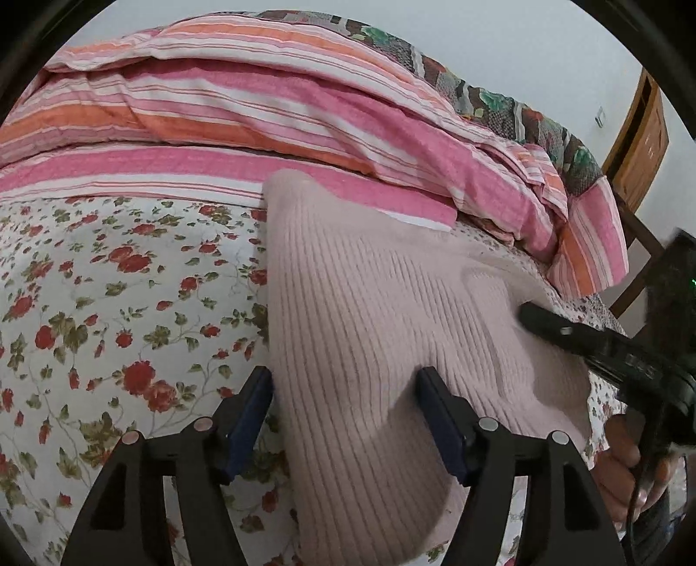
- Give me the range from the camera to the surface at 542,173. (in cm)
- About 38.1 centimeters
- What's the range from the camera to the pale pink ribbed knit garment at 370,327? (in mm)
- About 124 millimeters
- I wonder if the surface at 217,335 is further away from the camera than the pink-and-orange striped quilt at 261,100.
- No
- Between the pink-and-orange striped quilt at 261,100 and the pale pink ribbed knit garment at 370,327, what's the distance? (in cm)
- About 28.5 centimeters
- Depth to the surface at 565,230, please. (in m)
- About 0.439 meters
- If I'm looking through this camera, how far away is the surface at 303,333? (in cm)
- About 12.3 centimeters
